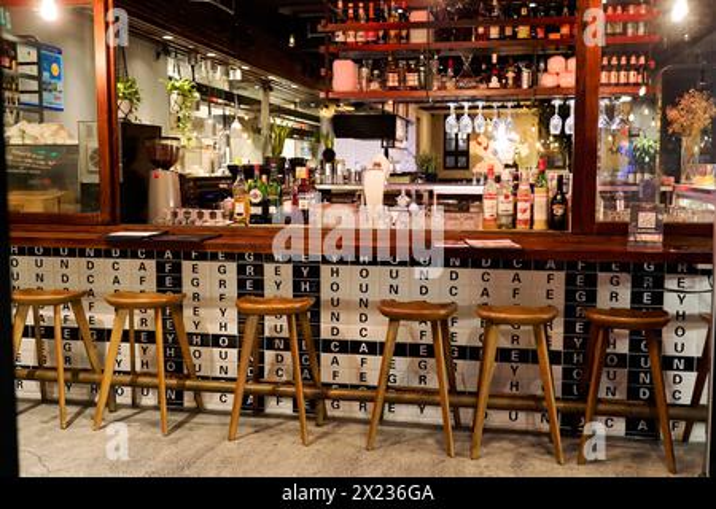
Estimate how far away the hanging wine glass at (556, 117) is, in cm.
758.2
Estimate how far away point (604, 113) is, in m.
4.535
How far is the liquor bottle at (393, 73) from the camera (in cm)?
705.9
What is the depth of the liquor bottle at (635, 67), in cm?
687.5
